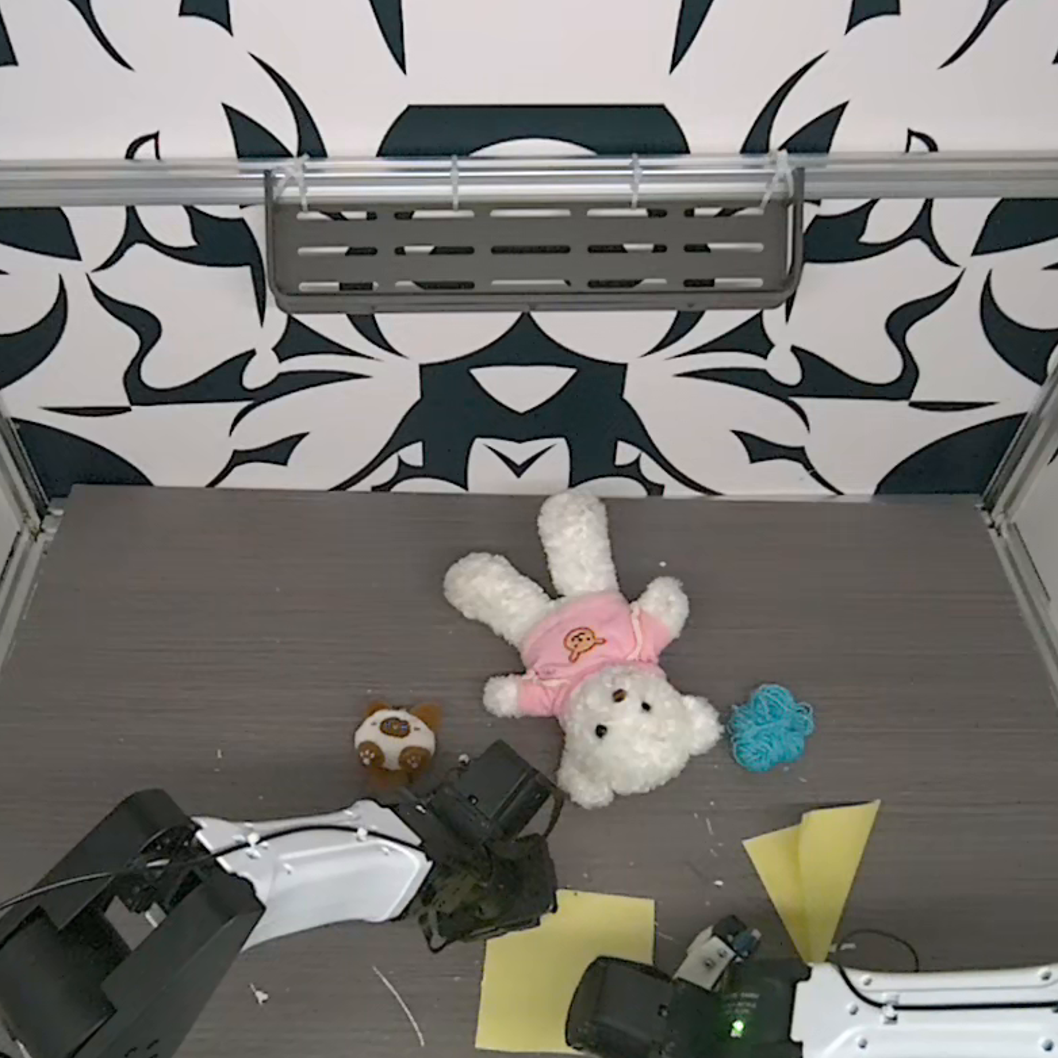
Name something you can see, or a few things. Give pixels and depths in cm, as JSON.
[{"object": "grey perforated metal shelf", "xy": [444, 236], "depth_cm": 94.7}, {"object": "teal yarn bundle", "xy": [770, 732], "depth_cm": 100.0}]
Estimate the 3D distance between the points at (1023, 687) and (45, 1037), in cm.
99.7
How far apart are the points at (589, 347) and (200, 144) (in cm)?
43.6
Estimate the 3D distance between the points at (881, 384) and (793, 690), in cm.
38.0
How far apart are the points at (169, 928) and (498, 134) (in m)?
0.747
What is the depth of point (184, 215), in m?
0.987
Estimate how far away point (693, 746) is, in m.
0.953
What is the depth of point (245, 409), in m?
1.168
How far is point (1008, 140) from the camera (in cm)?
94.2
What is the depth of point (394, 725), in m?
0.994
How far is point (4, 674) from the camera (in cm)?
109.1
